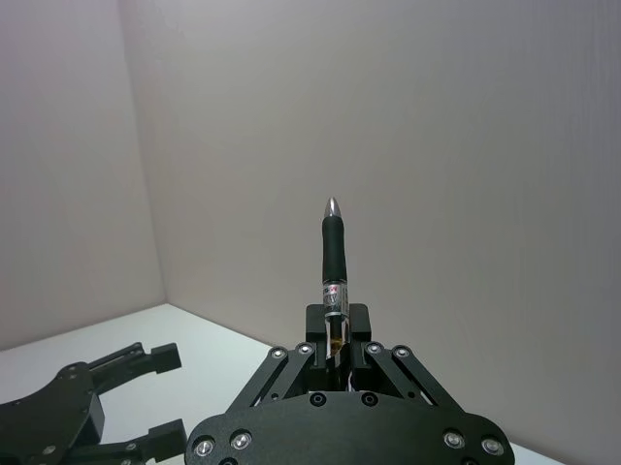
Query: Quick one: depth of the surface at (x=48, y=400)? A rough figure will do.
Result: About 23 cm.
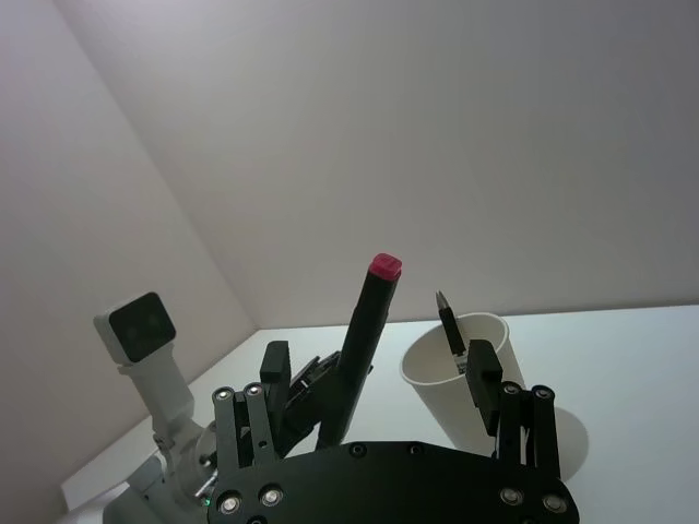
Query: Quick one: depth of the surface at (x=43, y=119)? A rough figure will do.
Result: About 86 cm.
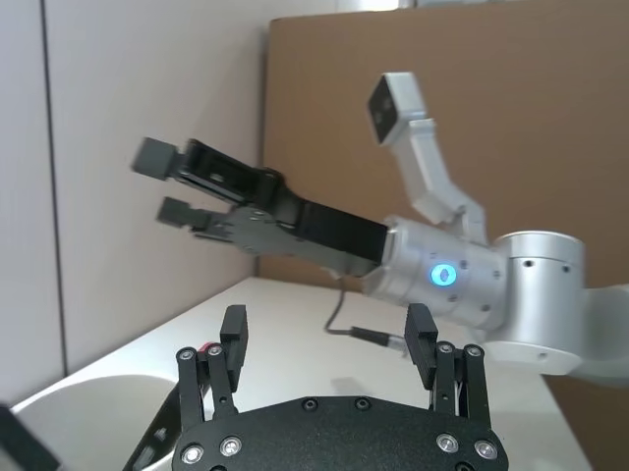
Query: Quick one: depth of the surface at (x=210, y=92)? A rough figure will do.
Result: About 61 cm.
